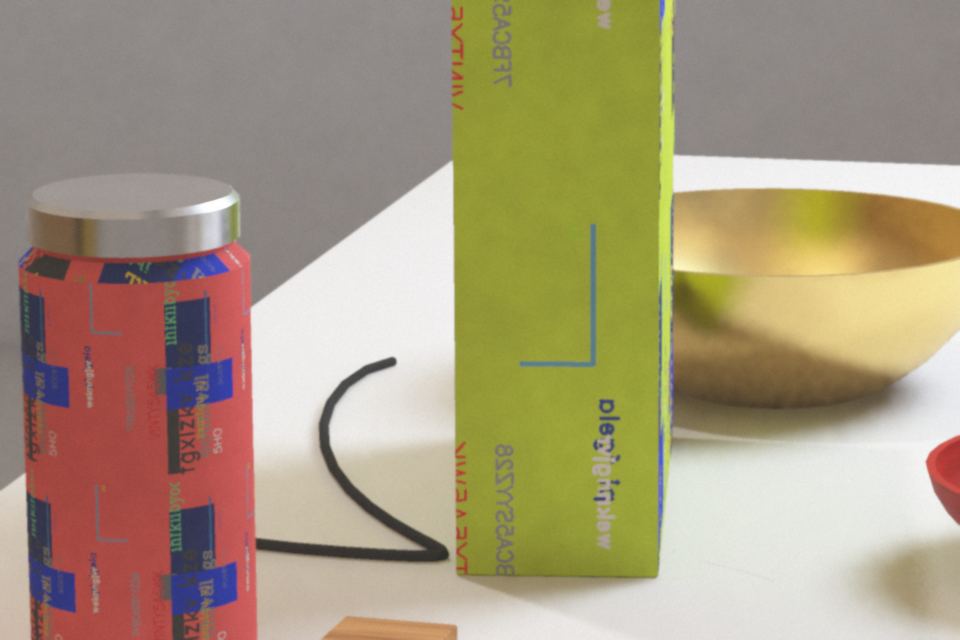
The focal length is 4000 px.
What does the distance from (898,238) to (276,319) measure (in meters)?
0.260

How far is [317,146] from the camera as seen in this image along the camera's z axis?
4592 mm

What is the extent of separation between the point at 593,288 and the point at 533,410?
44mm

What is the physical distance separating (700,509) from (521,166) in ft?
0.547

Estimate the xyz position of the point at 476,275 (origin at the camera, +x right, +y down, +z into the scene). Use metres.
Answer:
(-0.001, -0.014, 1.256)

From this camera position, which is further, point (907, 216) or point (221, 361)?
point (907, 216)

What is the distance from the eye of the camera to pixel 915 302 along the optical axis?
144.9 centimetres

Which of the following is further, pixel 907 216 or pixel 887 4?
pixel 887 4

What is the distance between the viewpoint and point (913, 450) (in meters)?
1.429

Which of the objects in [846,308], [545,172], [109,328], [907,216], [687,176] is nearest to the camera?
[109,328]

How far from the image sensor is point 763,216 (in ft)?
5.224

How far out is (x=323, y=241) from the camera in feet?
15.149

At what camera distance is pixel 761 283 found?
1432 millimetres

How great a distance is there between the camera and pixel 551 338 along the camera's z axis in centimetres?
125.9

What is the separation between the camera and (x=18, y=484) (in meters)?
1.392

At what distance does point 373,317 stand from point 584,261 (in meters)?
0.401

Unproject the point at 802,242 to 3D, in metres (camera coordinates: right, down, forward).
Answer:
(0.128, -0.031, 1.589)
